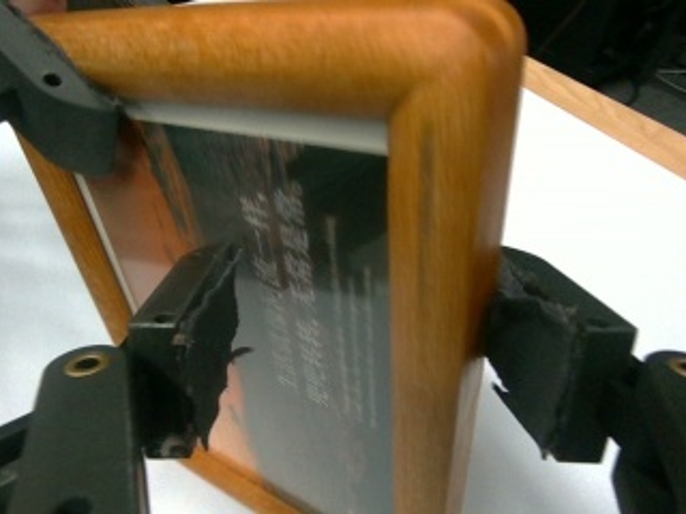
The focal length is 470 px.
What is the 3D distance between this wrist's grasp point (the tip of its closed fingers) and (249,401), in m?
0.051

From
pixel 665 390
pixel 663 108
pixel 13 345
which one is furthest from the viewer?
pixel 663 108

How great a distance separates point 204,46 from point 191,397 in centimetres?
5.3

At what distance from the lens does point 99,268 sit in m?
0.132

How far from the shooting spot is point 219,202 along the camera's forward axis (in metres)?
0.088

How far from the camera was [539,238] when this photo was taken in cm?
29.6

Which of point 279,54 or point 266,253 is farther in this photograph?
point 266,253

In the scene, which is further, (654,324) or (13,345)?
(654,324)

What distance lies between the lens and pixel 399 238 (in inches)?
2.69

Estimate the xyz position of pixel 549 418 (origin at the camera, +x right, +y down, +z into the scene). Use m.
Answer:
(0.031, 0.024, 0.071)

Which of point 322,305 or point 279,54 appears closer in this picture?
point 279,54

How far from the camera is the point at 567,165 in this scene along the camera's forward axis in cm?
34.6

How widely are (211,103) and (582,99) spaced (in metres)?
0.460

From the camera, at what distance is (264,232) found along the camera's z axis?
8.6cm

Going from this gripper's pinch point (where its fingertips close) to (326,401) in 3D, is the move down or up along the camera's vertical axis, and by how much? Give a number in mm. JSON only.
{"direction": "down", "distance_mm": 26}

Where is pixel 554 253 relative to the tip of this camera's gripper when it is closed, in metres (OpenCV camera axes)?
(0.125, -0.008, 0.175)

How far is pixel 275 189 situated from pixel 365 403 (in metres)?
0.047

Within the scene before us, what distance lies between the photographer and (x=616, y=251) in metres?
0.291

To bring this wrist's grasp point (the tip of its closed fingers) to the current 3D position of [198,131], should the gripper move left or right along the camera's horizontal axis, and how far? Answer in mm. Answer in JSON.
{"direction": "left", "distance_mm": 26}

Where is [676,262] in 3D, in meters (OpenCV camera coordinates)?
(0.196, 0.003, 0.287)

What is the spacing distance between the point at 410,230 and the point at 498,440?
17.9cm

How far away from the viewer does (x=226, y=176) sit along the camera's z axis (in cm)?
8.3

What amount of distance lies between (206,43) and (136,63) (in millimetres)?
17

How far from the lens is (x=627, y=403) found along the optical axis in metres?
0.064

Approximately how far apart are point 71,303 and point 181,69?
0.226 m

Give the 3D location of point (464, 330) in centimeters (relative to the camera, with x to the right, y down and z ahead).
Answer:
(1.9, 1.2, 7.4)

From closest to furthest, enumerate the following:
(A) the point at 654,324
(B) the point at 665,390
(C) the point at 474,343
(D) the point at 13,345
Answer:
(B) the point at 665,390 < (C) the point at 474,343 < (D) the point at 13,345 < (A) the point at 654,324
